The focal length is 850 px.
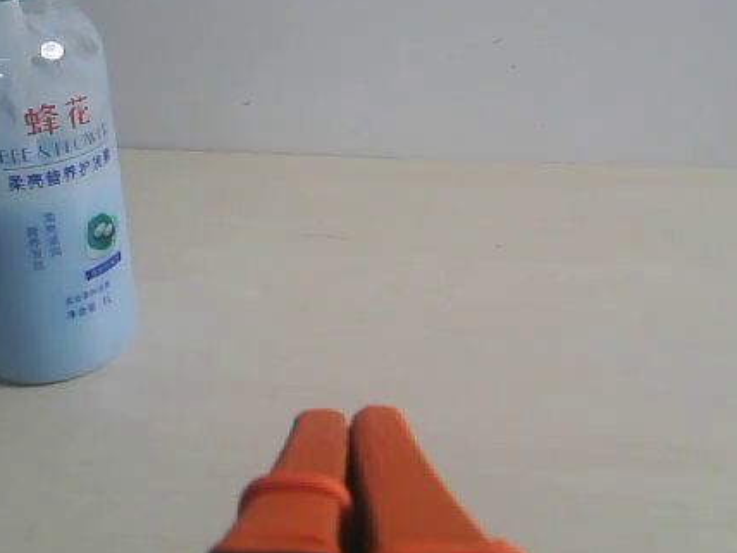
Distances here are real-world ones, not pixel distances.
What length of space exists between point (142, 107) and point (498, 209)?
0.990ft

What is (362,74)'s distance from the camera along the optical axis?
26.01 inches

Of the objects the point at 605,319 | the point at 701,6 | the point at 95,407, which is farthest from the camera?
the point at 701,6

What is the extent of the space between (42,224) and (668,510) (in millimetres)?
310

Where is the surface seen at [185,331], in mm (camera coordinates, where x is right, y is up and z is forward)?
(-105, -32, 485)

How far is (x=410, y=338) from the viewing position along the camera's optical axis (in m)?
0.48

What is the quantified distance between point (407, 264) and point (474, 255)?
0.05 metres

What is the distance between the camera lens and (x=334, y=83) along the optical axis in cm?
66.6

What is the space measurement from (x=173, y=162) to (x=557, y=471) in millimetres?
418

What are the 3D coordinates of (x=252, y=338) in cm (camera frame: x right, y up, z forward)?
(-6.6, -3.5, 48.0)

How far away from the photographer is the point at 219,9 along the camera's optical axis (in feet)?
2.09

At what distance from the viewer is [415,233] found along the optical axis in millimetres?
590

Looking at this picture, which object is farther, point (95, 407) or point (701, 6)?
point (701, 6)

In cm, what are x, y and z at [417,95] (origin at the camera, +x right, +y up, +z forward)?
(3.9, 14.3, 66.8)

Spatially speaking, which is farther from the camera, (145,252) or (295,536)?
(145,252)

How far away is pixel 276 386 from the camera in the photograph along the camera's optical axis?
44.4 centimetres

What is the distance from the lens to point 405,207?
623mm

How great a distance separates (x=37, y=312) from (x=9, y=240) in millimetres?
40

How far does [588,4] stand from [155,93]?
0.34 m

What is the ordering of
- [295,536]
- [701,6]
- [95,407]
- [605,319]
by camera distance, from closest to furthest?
[295,536] → [95,407] → [605,319] → [701,6]

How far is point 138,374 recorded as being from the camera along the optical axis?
449mm

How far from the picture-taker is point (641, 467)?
404 mm

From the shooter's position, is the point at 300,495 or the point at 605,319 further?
the point at 605,319
